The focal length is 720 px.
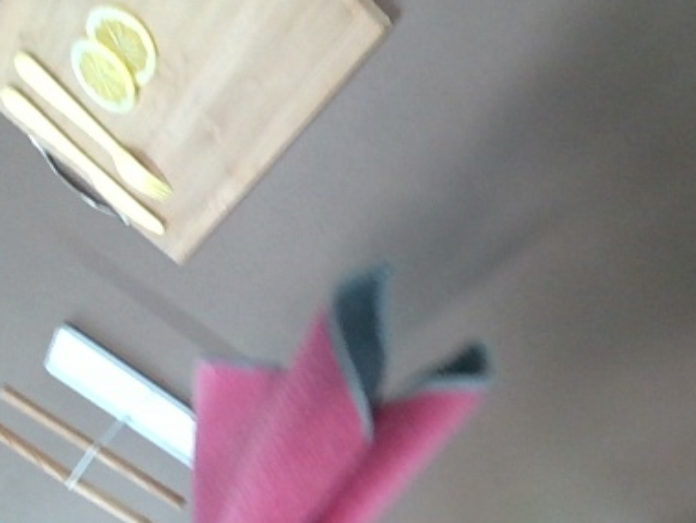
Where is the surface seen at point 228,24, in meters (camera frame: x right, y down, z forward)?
(-0.083, -0.164, 0.526)

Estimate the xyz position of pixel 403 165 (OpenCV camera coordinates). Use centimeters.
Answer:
(4.3, -7.2, 55.3)

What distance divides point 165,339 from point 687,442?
1.773ft

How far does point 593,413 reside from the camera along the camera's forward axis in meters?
0.623

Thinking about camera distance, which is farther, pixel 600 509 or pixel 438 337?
pixel 600 509

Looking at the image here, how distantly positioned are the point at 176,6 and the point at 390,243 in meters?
0.235

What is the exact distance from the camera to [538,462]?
2.254ft

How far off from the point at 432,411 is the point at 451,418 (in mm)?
13

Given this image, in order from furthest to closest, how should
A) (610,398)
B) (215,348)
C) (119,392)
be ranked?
(119,392)
(215,348)
(610,398)

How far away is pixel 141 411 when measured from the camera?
0.882m

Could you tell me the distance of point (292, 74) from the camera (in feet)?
1.743

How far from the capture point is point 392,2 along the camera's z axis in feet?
1.601

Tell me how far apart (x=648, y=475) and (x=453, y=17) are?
0.450 metres

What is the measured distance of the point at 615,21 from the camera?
0.438m

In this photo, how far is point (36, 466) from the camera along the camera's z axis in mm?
1107

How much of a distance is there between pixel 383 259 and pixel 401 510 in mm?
362

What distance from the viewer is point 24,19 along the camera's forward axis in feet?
1.940

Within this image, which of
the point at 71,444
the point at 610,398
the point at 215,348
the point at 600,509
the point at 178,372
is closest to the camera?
the point at 610,398

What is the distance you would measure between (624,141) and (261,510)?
1.096 ft

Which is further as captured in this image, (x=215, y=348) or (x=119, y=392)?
(x=119, y=392)

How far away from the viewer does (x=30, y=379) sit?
95.1cm

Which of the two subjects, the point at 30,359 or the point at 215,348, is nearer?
the point at 215,348

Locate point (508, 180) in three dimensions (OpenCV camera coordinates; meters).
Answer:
(0.118, -0.059, 0.527)
